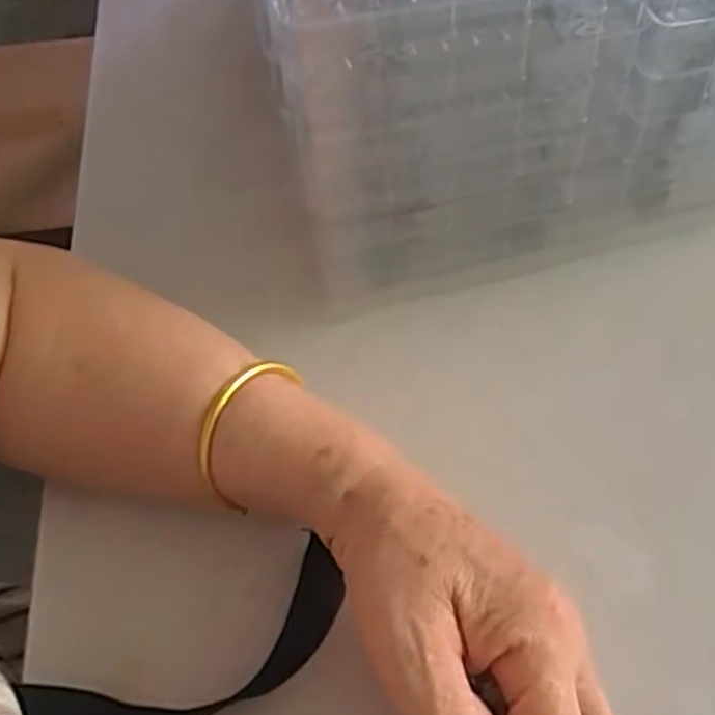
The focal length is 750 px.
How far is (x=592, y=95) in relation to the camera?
1.136 feet

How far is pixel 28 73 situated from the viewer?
1.05 meters

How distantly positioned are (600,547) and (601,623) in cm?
3.2

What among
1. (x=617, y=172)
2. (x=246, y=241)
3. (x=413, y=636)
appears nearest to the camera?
(x=413, y=636)

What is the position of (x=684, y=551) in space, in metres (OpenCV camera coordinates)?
(0.152, 0.088, 0.340)

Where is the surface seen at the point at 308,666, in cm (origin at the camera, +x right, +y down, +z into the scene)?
(-1.7, 12.7, 33.7)

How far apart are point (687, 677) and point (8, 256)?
1.185ft

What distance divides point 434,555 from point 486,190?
19.7 cm

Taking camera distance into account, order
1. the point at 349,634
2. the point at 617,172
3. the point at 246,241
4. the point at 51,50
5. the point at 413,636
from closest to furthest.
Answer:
the point at 413,636, the point at 349,634, the point at 617,172, the point at 246,241, the point at 51,50

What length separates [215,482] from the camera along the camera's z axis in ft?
1.11

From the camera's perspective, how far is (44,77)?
40.71 inches

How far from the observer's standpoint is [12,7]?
6.419ft

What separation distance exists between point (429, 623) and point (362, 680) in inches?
3.80

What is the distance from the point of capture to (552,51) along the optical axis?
0.31 metres

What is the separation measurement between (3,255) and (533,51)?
0.27m

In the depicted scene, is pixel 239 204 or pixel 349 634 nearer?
pixel 349 634

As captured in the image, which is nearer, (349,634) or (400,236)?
(349,634)

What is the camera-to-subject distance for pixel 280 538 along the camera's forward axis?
1.213 feet

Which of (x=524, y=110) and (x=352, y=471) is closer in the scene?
(x=352, y=471)

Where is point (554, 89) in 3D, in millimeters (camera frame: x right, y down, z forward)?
(94, -127, 333)

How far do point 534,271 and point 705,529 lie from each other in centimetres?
16.7

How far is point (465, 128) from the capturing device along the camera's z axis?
1.117 ft

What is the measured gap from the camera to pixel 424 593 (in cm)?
25.7
